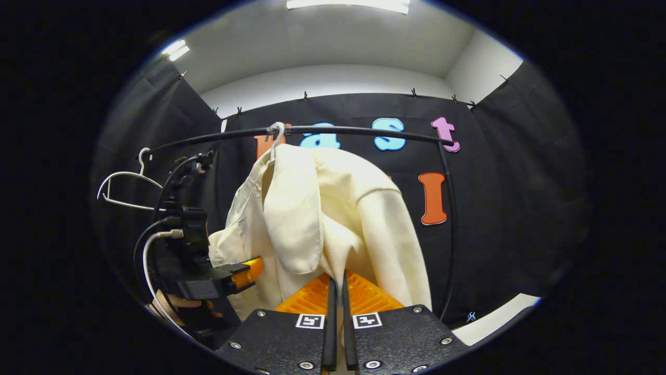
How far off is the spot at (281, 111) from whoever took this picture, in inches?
42.3in
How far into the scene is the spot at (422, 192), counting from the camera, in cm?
81.1cm
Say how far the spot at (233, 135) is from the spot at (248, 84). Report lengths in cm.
188.8cm
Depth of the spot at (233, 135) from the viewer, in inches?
11.8in
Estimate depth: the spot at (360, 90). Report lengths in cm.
119.7cm
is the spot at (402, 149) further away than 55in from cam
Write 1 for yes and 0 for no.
0
